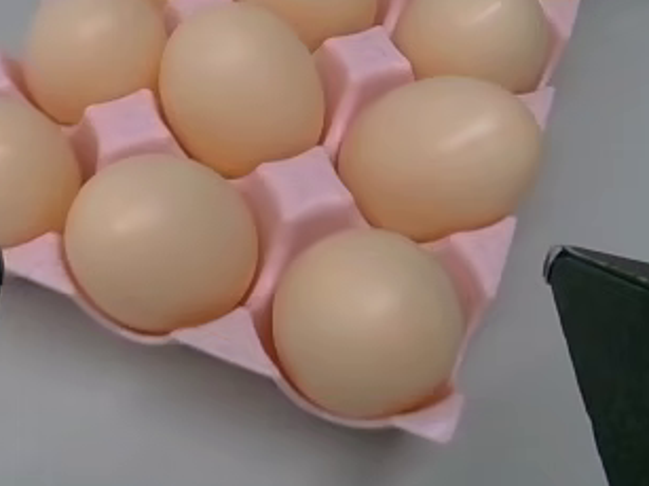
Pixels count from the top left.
estimated depth of pixel (400,39) ... 8.6 inches
straight-line distance pixel (385,81) to the pink egg carton at pixel (299,191) ... 1.7 inches
depth at the pink egg carton at pixel (299,191) ... 7.3 inches
